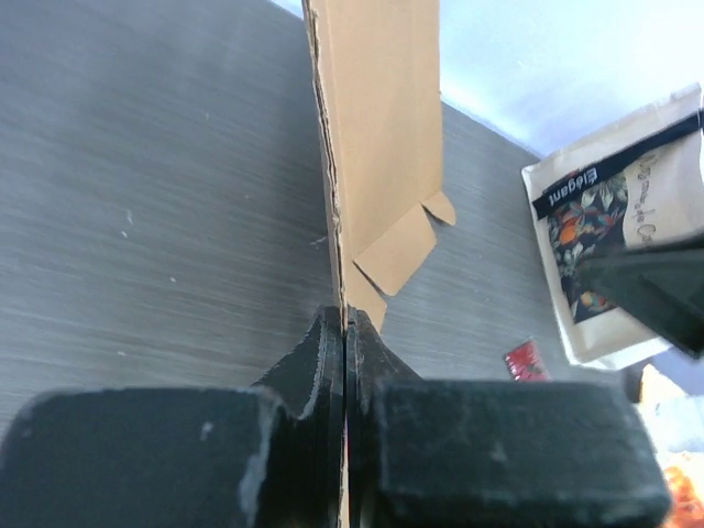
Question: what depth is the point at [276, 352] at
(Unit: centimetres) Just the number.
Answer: 39.7

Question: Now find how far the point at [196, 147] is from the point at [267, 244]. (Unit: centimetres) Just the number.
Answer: 11.9

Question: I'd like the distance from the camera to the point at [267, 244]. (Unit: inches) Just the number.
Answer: 17.0

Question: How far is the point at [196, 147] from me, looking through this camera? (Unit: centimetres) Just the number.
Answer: 42.7

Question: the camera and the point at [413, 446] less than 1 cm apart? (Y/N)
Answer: N

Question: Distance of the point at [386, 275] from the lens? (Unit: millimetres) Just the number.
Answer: 490

